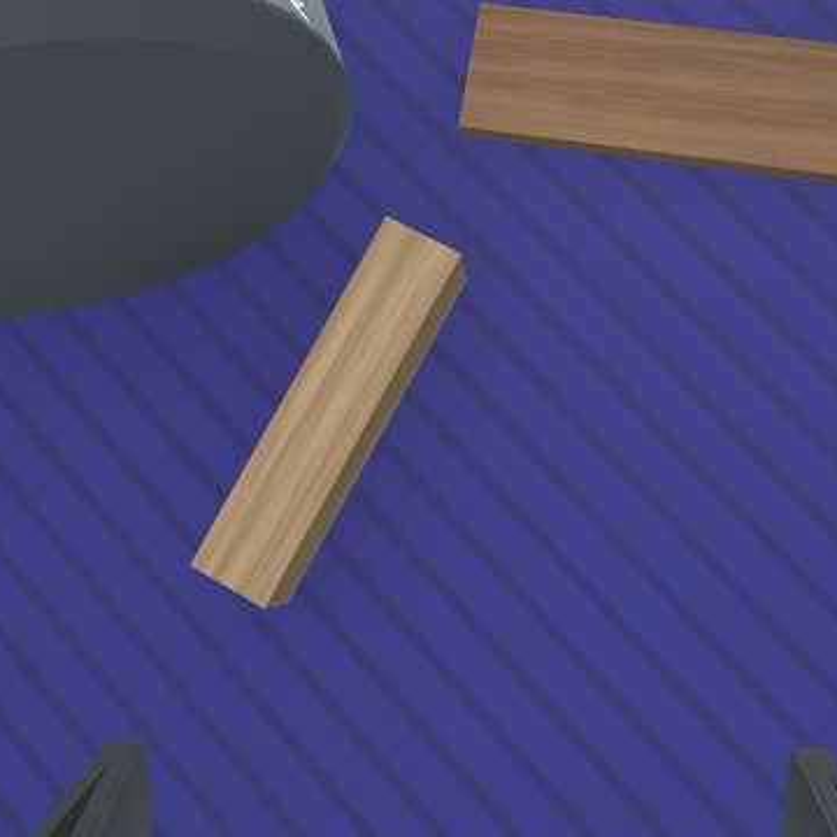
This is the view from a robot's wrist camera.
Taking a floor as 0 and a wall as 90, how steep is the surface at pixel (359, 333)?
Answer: 0 deg
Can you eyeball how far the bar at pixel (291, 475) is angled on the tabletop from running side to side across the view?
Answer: 61 deg
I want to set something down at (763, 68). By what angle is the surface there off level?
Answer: 0 deg
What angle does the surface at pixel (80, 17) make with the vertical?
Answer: 37 deg
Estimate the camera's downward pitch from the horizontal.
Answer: 80 deg
